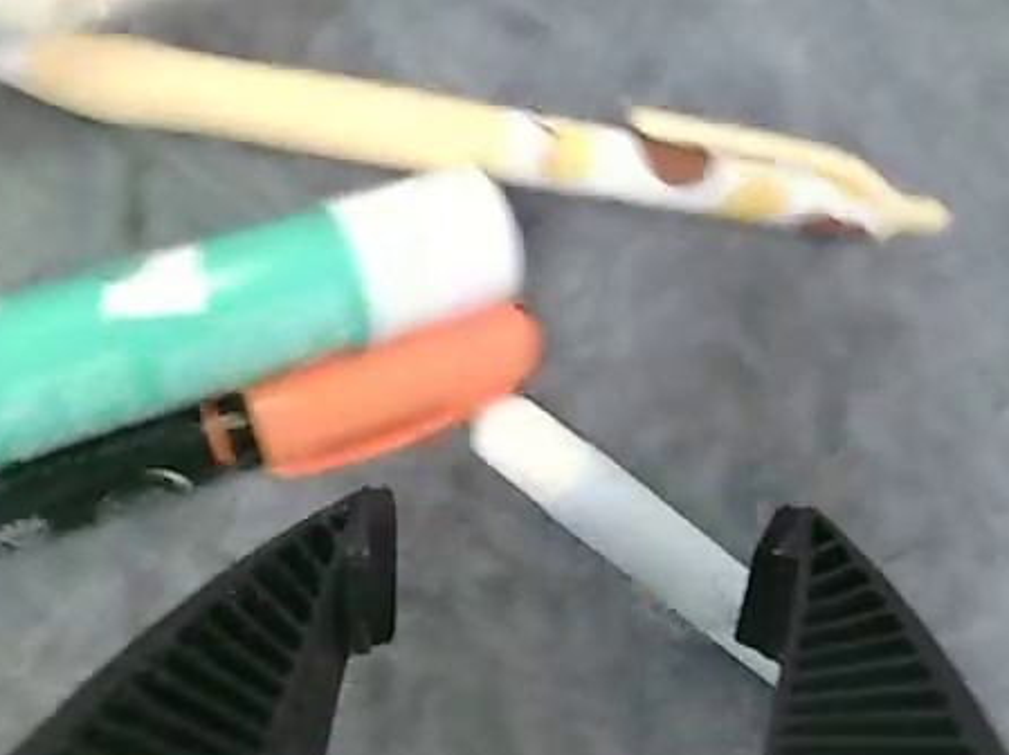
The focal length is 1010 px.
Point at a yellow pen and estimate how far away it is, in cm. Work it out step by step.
Location: (452, 135)
Endpoints: (0, 58), (940, 203)
Apparent size = √((940 − 0)² + (203 − 58)²) = 951 px
Actual size ≈ 15.2 cm
Depth = focal length × actual size / apparent size = 1010 × 15.2 / 951 = 16.1 cm
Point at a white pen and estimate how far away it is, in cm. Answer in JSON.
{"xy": [632, 538], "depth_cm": 16.1}
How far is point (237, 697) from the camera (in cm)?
9.1
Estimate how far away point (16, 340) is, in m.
0.122
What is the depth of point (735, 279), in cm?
16.8
